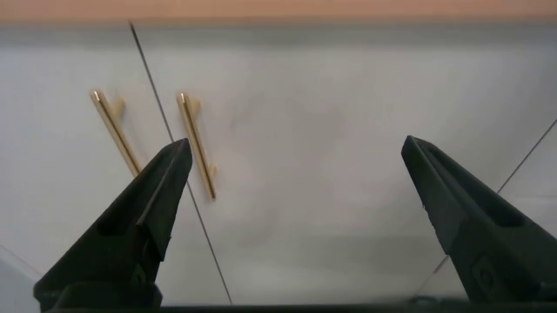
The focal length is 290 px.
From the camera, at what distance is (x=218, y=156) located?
335 mm

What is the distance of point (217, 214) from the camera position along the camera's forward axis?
42.5 centimetres

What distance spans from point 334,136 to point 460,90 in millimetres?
124

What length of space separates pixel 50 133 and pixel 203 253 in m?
0.314

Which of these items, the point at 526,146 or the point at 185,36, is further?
the point at 526,146

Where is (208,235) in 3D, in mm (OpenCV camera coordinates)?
(-117, 126, 472)

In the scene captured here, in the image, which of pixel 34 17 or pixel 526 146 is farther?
pixel 526 146

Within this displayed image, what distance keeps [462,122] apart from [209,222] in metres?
0.361

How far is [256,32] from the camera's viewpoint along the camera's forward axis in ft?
0.746

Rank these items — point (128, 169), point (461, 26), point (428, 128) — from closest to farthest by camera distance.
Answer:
point (461, 26) → point (428, 128) → point (128, 169)

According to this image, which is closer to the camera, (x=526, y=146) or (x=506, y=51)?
(x=506, y=51)

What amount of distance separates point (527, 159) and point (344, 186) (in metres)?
0.212

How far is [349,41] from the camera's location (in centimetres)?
23.0

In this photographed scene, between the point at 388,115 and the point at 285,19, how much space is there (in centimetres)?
14.0

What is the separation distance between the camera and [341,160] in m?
0.332

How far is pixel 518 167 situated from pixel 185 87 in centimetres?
38.9

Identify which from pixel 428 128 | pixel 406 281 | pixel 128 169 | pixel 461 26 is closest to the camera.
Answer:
pixel 461 26

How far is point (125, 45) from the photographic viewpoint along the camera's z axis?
0.237 m

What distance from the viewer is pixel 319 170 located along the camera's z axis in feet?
1.140

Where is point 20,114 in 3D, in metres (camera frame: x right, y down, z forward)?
(-0.273, -0.048, 0.295)

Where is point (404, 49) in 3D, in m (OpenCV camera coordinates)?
(0.105, -0.091, 0.234)

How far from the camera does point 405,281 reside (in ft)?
1.932

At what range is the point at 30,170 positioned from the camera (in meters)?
0.363
